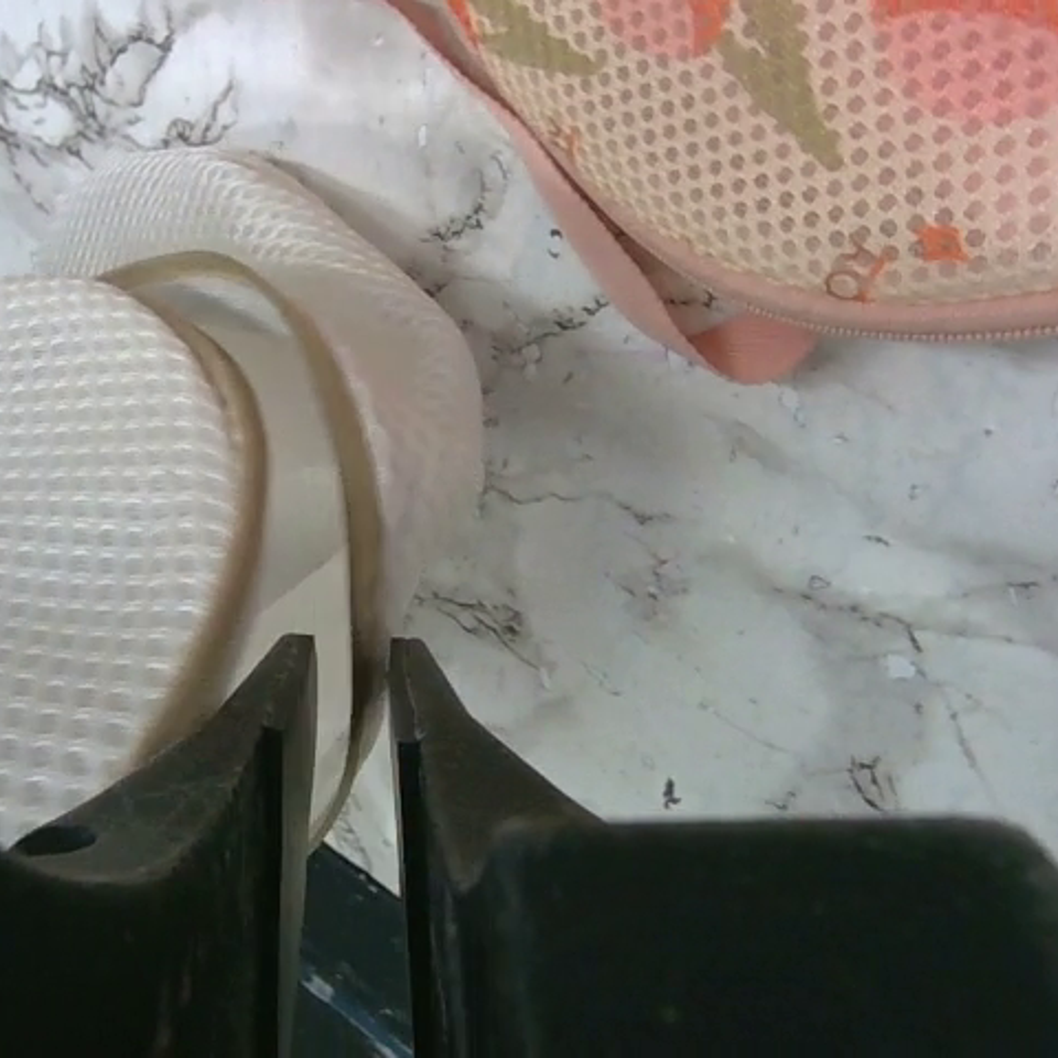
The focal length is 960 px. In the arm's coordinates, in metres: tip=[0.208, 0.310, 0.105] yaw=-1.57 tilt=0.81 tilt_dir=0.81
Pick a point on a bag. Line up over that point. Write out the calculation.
Bag: pixel (992, 170)
Going straight down, the gripper lands at: (602, 503)
Gap right in the image: about 0.070 m
Gap up in the image: about 0.070 m
Image right, in the arm's axes = (cos(yaw), sin(yaw)) = (cos(-1.57), sin(-1.57)) = (0.001, -1.000)
Image up, in the arm's axes = (-sin(yaw), cos(yaw)) = (1.000, 0.001)
Move = gap right * image right + gap up * image up = 0.070 * (0.001, -1.000) + 0.070 * (1.000, 0.001) = (0.070, -0.070) m
Target = tip + move = (0.208, 0.310) + (0.070, -0.070) = (0.278, 0.240) m
Distance to move = sqrt(0.070^2 + (-0.070)^2) = 0.099 m
Lined up before the move (within 0.02 m)? 0.099 >= 0.02, so no
